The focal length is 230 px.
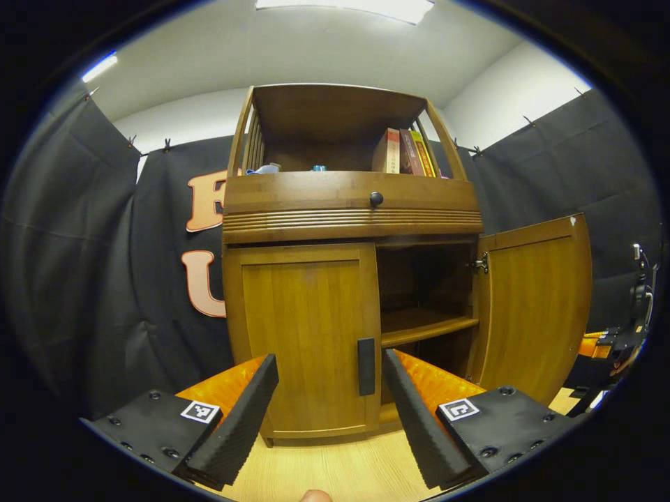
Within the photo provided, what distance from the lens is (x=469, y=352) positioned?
456 millimetres

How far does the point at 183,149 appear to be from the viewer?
35.21 inches

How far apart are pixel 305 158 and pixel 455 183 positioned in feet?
2.011

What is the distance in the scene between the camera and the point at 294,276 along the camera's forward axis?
0.380 metres

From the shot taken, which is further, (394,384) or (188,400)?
(394,384)

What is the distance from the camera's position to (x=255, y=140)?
63.5cm

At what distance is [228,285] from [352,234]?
24.4 centimetres

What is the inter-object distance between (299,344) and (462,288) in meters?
0.430

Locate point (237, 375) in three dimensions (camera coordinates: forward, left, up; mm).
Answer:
(102, 56, -82)

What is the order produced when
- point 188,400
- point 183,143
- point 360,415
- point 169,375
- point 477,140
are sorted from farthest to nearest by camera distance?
point 477,140 > point 183,143 > point 169,375 > point 360,415 > point 188,400

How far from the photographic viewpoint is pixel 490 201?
0.950 meters

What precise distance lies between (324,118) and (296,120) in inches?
4.10

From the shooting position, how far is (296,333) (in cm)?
36.6

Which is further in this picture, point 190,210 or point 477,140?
point 477,140

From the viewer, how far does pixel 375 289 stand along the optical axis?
40.3 cm

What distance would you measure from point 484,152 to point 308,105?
1.133 meters

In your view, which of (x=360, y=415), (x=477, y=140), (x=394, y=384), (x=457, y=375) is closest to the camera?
(x=394, y=384)

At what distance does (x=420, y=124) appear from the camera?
2.175 feet

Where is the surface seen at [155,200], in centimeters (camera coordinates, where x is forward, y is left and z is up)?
(77.9, 84.1, 27.7)

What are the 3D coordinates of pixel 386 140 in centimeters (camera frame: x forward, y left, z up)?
(64.7, -17.6, 41.8)

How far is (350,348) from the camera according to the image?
378 millimetres

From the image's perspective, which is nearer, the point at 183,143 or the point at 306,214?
the point at 306,214

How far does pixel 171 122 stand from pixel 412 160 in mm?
2009
